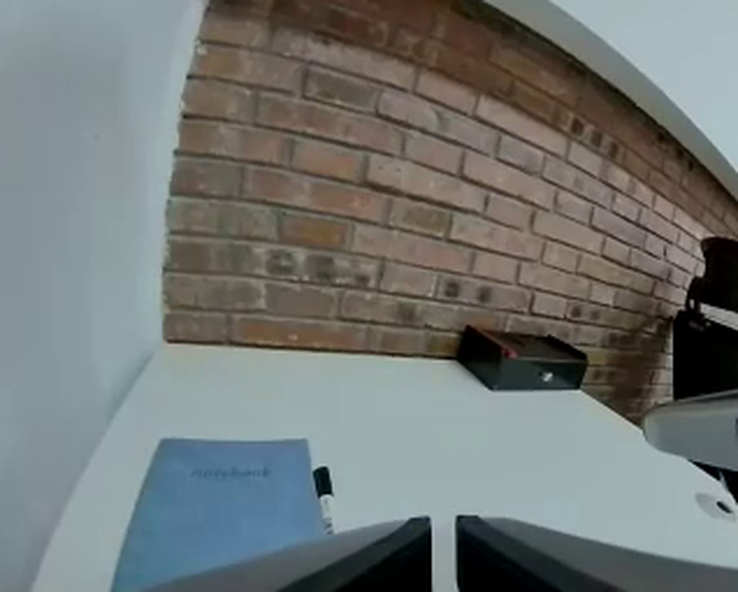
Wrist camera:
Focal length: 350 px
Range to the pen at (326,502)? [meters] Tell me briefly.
Close to 0.272m.
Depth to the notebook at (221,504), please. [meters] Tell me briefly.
0.250m.
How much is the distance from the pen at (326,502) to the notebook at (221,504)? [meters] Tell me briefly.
Roughly 0.086m in a straight line.
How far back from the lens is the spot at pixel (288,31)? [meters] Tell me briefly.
About 0.508m.
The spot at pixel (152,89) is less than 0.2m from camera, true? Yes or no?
no
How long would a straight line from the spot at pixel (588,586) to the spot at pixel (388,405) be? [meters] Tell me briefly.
I'd say 0.442m.
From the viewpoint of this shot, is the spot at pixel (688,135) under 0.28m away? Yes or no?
no
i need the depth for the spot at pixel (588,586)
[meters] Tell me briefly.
About 0.046m.
